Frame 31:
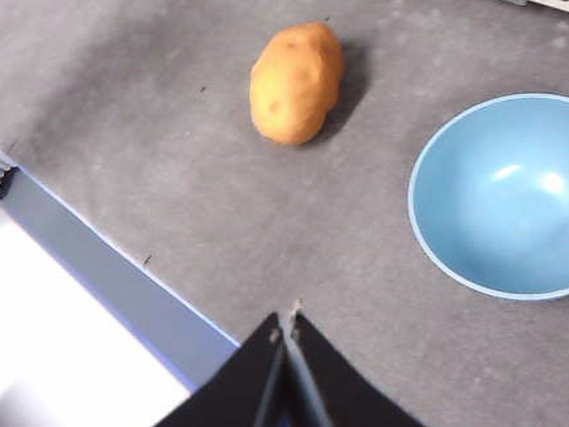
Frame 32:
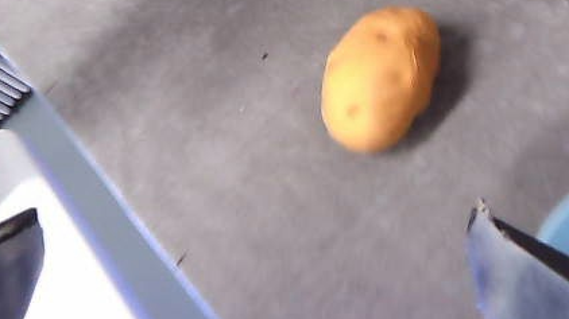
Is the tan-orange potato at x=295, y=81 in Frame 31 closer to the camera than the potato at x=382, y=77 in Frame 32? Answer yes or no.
No.
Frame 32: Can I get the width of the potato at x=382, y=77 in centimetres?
Roughly 6.6 centimetres.
